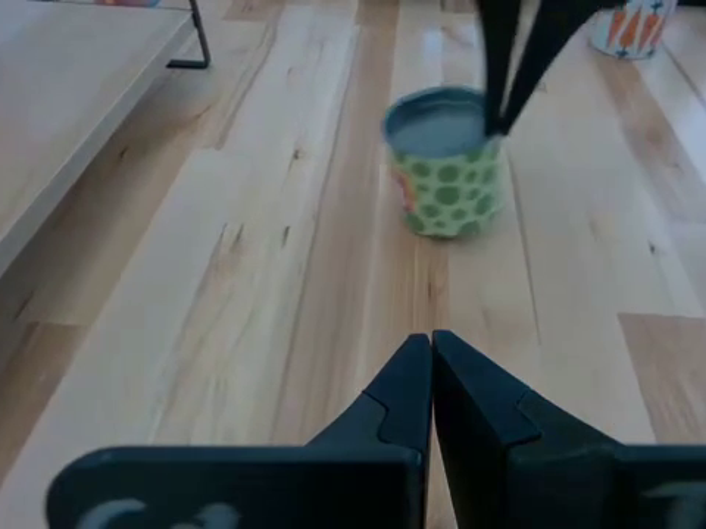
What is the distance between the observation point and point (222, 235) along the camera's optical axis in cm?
27.5

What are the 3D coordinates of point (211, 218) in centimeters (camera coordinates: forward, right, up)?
(28.4, -8.2, 2.7)

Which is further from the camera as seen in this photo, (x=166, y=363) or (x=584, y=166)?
(x=584, y=166)

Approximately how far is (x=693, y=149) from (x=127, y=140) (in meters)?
0.40

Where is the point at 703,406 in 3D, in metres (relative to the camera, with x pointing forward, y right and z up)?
(0.197, 0.154, -0.063)

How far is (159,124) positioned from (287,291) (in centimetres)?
18.6

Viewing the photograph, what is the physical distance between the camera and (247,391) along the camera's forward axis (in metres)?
0.21

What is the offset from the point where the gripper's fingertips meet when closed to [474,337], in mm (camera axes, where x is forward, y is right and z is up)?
(118, 41, -15)

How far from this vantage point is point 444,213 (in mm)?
256

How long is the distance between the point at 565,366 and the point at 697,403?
58mm

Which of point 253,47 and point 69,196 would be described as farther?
point 253,47

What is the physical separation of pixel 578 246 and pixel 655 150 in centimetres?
12.8

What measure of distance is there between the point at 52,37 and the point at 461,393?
1.286ft

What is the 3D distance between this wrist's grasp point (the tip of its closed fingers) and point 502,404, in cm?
4.1

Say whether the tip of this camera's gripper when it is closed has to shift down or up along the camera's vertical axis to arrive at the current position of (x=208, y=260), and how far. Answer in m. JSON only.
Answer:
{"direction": "up", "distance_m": 0.022}

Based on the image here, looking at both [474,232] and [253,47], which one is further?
[253,47]

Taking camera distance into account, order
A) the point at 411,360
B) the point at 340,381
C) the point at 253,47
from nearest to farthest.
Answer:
the point at 411,360 → the point at 340,381 → the point at 253,47

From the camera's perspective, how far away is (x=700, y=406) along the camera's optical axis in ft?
0.65

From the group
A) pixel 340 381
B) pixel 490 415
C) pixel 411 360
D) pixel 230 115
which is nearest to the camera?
pixel 490 415

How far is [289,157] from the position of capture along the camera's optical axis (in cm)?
32.3

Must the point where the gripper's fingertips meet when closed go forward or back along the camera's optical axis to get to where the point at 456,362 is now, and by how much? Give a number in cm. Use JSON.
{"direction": "back", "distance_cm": 2.3}

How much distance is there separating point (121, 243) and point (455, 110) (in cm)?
19.8

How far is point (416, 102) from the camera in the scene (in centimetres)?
26.3

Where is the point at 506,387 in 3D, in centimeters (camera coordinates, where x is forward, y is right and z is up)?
(7.4, 2.4, -1.9)

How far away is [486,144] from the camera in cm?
23.2

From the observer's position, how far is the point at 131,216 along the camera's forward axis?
28.6cm

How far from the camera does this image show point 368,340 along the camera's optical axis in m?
0.23
